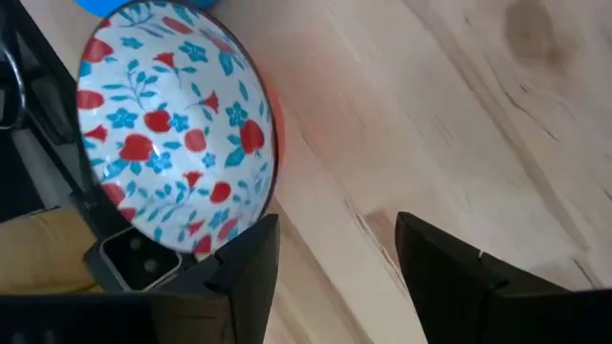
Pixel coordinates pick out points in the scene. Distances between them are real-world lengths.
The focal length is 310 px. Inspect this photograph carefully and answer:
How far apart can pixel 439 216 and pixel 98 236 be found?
211mm

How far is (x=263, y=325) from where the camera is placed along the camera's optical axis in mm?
83

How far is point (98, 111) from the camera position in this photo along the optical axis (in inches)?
6.46

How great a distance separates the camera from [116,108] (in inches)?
6.60

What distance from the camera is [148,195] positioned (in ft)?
0.58

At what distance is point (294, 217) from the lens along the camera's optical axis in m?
0.21

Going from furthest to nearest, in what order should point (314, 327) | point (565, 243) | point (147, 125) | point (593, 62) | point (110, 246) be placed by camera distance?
point (314, 327)
point (110, 246)
point (147, 125)
point (565, 243)
point (593, 62)

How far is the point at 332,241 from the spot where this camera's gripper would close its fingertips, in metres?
0.10

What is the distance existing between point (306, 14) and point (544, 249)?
0.576 feet

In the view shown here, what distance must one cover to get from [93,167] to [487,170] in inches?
8.21

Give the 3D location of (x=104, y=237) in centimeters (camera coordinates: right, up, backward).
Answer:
(-13.3, -4.2, -19.9)

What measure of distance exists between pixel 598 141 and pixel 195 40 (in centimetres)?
19.2

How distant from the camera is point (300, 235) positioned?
0.21 m

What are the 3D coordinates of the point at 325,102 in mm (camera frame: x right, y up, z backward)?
(9, 41, -179)

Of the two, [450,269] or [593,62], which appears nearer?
[450,269]

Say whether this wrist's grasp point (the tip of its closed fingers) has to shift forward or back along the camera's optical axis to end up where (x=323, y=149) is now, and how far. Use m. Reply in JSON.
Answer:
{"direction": "forward", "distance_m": 0.078}

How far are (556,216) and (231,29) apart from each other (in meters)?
0.20

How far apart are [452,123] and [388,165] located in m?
0.04

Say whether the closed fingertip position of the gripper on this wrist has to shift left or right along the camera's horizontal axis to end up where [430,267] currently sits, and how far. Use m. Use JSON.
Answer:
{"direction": "right", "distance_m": 0.021}

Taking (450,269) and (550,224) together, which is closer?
(450,269)

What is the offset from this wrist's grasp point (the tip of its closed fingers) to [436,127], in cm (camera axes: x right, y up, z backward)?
(5.5, 4.2, -5.1)

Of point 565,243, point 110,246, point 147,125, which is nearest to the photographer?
point 565,243

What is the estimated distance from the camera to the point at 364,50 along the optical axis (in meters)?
0.16

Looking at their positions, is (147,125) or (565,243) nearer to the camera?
(565,243)

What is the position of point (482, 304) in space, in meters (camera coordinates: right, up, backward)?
(0.034, -0.026, -0.060)

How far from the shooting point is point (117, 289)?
192 millimetres

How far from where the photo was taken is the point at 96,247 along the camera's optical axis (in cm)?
19.5
